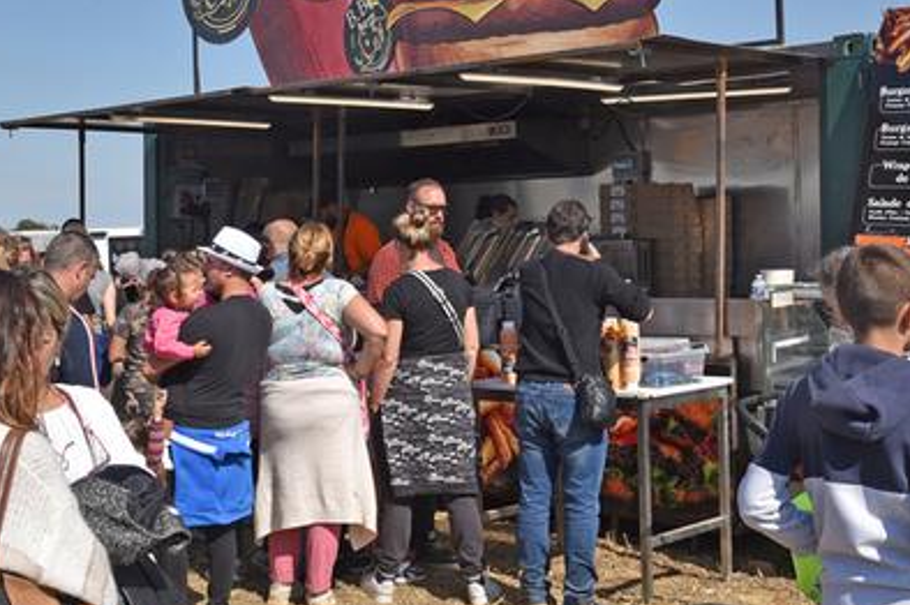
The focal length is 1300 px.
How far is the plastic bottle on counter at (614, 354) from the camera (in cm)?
617.6
